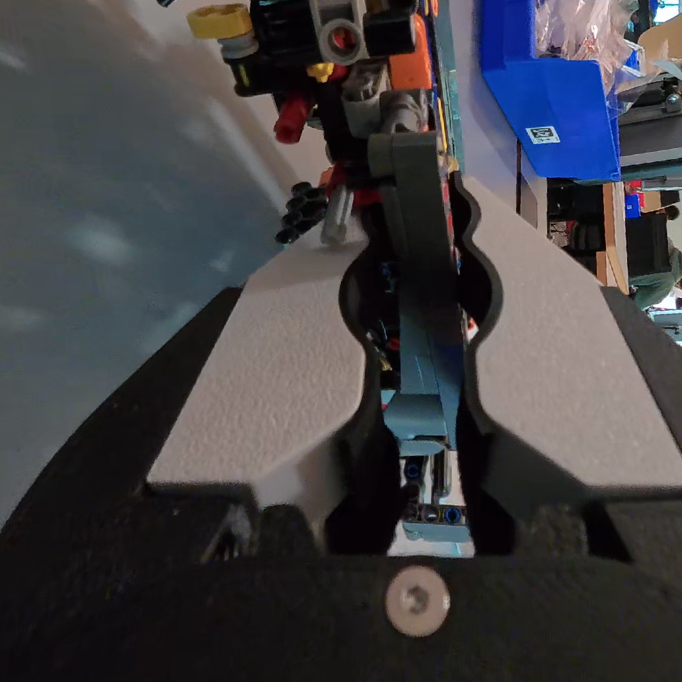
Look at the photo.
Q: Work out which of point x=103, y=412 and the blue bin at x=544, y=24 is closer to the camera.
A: point x=103, y=412
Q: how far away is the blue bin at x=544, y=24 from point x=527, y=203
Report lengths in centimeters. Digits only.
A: 21.8
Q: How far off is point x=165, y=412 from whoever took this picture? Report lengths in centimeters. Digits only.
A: 7.9
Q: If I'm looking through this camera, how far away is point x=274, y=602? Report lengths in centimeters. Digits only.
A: 5.7
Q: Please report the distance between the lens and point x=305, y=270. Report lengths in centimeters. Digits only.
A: 9.9
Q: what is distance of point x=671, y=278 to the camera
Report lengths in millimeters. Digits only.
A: 3167
